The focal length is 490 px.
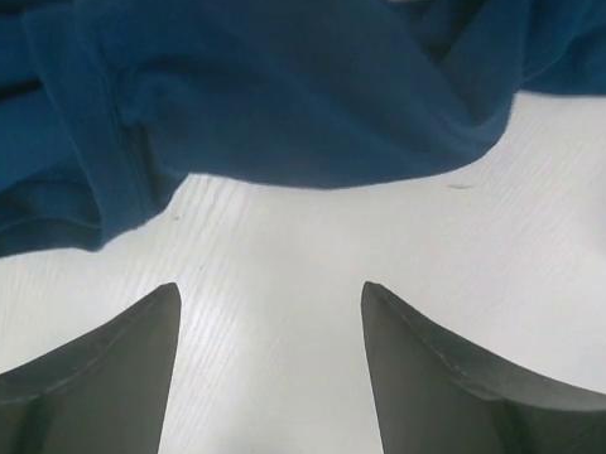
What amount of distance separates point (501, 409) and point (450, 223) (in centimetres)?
24.0

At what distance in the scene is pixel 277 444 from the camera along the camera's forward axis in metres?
0.380

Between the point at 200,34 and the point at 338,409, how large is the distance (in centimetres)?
27.6

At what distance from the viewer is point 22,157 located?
23.2 cm

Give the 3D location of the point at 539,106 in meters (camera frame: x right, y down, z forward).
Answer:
(0.121, -0.062, 0.261)

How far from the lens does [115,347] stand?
3.60 inches

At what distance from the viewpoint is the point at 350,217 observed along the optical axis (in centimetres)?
28.9

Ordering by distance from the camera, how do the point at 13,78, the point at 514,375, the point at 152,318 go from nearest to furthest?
the point at 514,375
the point at 152,318
the point at 13,78

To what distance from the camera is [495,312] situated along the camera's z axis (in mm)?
321

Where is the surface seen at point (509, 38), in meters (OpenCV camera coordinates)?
(0.084, -0.077, 0.209)

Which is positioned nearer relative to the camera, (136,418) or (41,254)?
(136,418)

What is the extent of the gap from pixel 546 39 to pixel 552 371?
0.759 ft

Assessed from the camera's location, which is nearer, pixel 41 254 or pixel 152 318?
pixel 152 318

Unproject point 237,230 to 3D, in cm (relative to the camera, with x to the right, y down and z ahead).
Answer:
(-3.9, 0.2, 29.2)

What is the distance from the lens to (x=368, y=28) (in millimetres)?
212

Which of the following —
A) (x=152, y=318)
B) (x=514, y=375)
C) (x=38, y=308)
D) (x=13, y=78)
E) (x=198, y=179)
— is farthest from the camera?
(x=38, y=308)

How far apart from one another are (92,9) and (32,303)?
21.1 cm

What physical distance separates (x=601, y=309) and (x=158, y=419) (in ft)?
0.992

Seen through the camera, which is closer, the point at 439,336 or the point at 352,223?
the point at 439,336

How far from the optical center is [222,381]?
1.145 ft

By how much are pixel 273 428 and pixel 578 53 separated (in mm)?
309

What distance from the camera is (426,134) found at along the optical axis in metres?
0.240

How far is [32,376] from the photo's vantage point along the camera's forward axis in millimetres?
76
